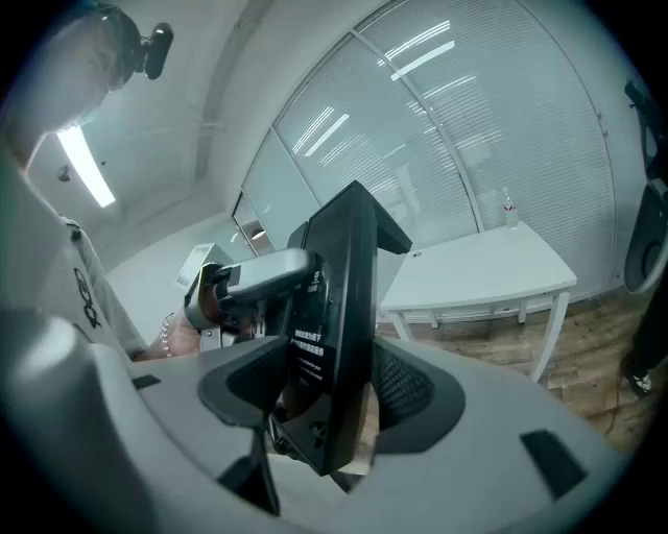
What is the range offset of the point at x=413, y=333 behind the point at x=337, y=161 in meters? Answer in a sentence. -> How much farther the point at x=413, y=333 is than the point at x=337, y=161 from the camera: 0.199 m.
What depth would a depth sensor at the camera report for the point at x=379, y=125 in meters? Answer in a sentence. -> Measured from the camera, the point at x=379, y=125 is 0.827 m away.
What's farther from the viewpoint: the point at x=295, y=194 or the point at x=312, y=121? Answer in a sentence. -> From the camera's viewpoint, the farther of the point at x=295, y=194 and the point at x=312, y=121 is the point at x=295, y=194.
